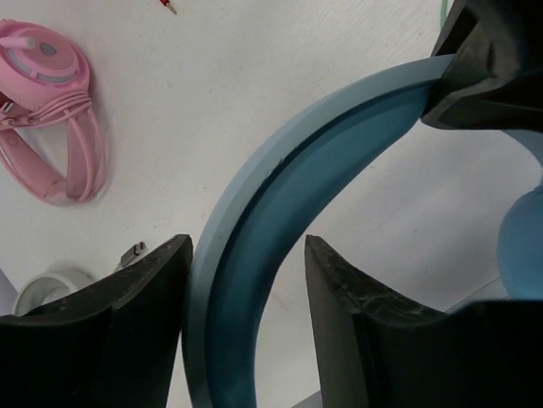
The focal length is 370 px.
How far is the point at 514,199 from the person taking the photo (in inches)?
11.28

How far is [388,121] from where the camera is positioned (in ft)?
0.362

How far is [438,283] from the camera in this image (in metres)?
0.325

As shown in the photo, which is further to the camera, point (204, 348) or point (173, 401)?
point (173, 401)

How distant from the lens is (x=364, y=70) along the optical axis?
312 mm

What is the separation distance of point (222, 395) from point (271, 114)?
28.0 cm

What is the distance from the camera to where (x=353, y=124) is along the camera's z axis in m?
0.108

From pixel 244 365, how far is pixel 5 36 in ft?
1.405

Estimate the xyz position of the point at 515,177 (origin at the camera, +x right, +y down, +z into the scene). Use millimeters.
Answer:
(185, -20, 283)

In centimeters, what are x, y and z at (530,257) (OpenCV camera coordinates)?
(9.6, 2.0, 13.9)

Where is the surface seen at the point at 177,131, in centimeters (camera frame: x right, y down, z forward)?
(-10.4, -8.0, 40.8)

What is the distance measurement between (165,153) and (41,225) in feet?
0.923

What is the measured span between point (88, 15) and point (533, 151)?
0.475 meters

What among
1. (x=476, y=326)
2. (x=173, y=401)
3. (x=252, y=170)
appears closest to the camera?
(x=476, y=326)

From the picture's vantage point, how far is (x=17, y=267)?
608 mm

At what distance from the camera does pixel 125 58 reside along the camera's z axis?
1.366 feet

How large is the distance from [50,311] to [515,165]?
0.314 m

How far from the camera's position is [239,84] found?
1.193 ft

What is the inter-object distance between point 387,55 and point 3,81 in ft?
1.228

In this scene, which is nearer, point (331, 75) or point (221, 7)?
point (331, 75)

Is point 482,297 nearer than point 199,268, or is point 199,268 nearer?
point 199,268

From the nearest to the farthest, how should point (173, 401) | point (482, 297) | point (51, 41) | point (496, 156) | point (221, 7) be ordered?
point (496, 156), point (482, 297), point (221, 7), point (51, 41), point (173, 401)

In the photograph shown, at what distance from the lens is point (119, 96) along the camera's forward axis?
0.433 meters
